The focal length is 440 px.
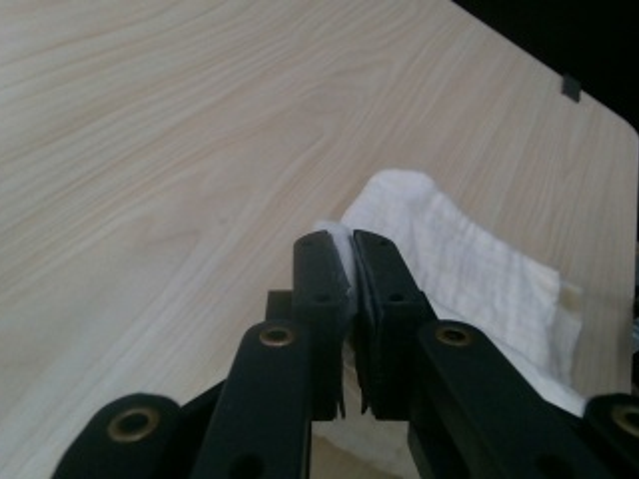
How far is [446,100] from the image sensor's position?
0.354 meters

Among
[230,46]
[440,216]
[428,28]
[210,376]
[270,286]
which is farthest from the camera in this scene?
[428,28]

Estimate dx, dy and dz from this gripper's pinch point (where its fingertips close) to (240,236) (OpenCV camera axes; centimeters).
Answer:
(-4.3, -0.9, 9.7)

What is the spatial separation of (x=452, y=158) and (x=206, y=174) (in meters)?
0.178

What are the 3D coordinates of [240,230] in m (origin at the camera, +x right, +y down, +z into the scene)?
(-0.039, -0.004, 0.212)

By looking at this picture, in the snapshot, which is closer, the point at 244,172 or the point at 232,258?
the point at 232,258

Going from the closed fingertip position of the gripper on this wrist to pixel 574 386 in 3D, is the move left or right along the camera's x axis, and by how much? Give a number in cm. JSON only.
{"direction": "right", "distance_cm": 13.2}

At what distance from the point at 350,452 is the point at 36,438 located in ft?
0.375

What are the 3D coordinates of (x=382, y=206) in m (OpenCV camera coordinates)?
(0.034, -0.018, 0.242)

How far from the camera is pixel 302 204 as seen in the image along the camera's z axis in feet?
0.775

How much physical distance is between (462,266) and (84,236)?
19.3 cm

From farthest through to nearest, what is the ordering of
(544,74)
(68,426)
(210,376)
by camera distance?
(544,74), (210,376), (68,426)

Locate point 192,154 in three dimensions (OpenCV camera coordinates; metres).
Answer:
(-0.067, -0.045, 0.226)

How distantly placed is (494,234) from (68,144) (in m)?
0.249

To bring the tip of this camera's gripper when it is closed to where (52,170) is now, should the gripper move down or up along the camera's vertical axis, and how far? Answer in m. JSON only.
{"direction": "up", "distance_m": 0.039}

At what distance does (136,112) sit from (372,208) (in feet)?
0.451

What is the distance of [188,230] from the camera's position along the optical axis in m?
0.201

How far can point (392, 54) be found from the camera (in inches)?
14.34

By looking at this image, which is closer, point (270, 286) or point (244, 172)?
point (270, 286)

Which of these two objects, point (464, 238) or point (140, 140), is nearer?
point (140, 140)

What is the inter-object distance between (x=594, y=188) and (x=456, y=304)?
0.217 m

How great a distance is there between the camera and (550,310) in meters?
0.254

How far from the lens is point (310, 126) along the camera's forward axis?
27.4 cm

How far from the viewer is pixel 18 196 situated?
17.8 centimetres

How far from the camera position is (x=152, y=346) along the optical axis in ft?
0.549

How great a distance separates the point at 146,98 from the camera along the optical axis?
23.6 cm

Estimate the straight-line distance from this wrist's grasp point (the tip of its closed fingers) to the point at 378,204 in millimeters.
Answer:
135
